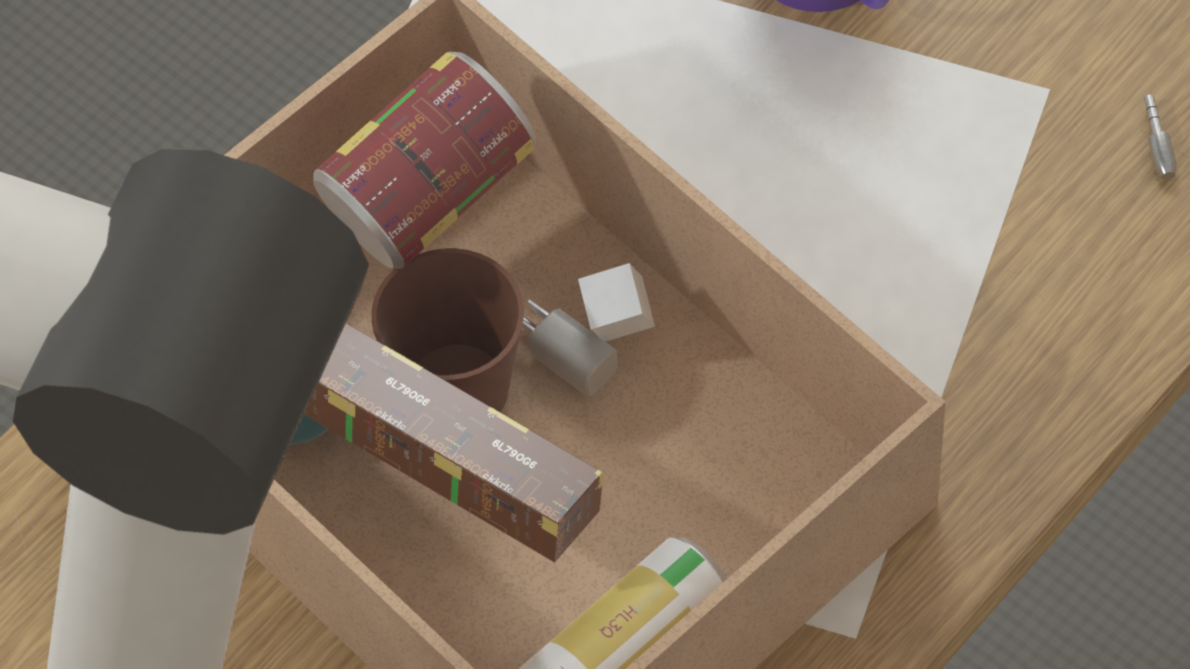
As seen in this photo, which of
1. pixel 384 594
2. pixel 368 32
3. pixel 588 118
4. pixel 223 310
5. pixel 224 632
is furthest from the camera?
pixel 368 32

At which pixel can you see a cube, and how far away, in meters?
(616, 302), 2.420 meters

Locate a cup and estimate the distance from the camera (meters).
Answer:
[454,320], 2.453 meters

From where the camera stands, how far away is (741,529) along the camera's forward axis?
2408 millimetres

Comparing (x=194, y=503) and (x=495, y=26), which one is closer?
(x=194, y=503)

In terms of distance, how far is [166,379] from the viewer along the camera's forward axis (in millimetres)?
1637

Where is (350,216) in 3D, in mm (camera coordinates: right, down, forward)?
(-138, -66, 2379)

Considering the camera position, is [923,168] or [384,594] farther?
[923,168]

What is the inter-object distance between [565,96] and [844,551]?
0.31 meters

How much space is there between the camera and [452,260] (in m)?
2.41

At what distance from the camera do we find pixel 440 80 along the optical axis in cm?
237.8

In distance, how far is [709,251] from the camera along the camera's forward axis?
2411 millimetres

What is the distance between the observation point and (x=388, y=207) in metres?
2.35

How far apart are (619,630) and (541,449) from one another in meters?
0.11

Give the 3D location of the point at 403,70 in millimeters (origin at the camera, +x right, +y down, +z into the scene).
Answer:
(-113, -155, 2482)

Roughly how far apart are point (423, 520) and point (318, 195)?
8.61 inches

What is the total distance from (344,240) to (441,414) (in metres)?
0.64

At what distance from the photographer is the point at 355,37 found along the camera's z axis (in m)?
3.72

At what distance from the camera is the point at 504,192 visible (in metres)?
2.53
